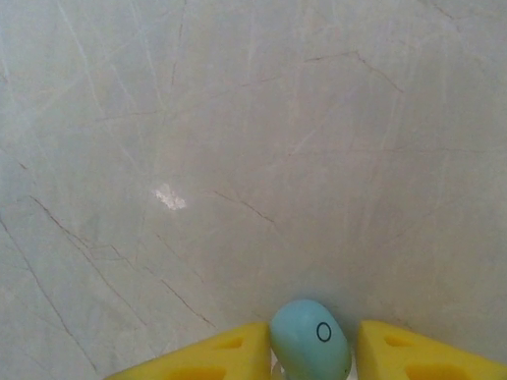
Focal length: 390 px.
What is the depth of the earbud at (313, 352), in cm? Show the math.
Real size ≈ 1.7 cm
Edges: (275, 353), (350, 352)
Size in the image = √((350 − 275)² + (353 − 352)²) = 75 px
Distance from the camera = focal length × real size ÷ size in the image = 390 × 1.7 ÷ 75 = 8.8 cm
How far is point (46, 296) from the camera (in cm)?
11.5
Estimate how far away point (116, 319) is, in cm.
11.0
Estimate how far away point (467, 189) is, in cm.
7.9
